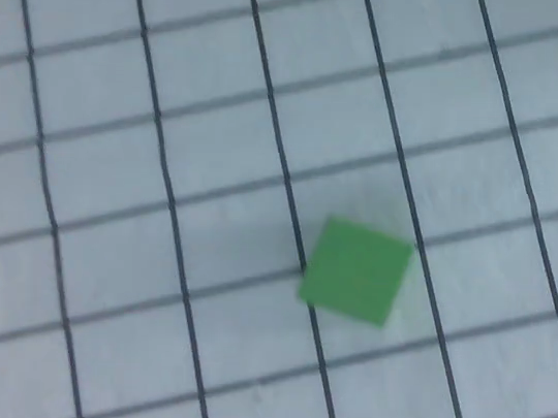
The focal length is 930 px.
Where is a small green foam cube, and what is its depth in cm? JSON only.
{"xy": [359, 260], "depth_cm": 34.0}
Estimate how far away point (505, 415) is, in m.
0.362
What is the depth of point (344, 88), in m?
0.391
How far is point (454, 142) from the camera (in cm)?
38.5
